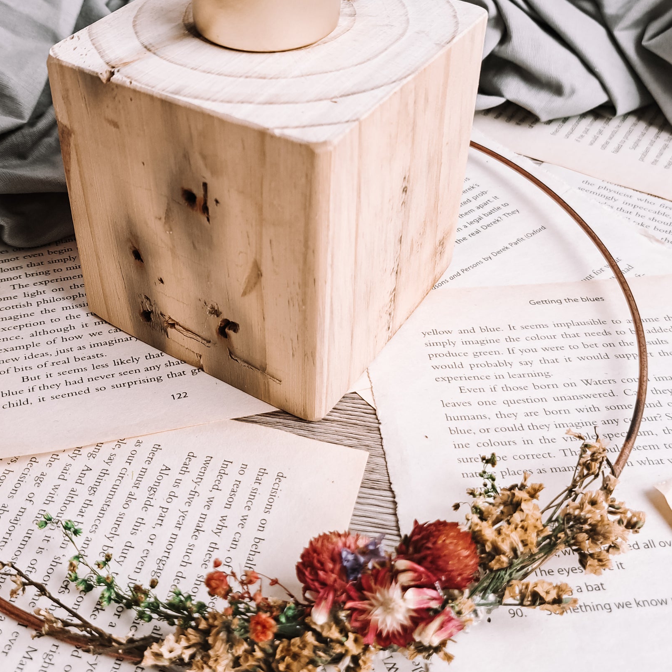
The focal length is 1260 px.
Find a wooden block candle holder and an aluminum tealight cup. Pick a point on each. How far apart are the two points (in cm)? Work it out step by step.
Wooden block candle holder: pixel (269, 181), depth ≈ 32.0 cm
Aluminum tealight cup: pixel (266, 8), depth ≈ 33.2 cm
Gap across the image ≈ 4.6 cm
Depth gap = 33.2 − 32.0 = 1.2 cm
Straight-line distance = √(gap across the image² + depth gap²) = √(4.6² + 1.2²) = 4.8 cm
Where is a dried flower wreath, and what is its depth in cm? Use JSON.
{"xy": [347, 572], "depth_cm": 30.9}
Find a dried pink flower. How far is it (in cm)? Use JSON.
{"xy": [388, 608], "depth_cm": 30.0}
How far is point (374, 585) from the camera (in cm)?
30.3
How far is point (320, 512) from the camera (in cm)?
34.5
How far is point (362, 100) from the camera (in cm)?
32.2
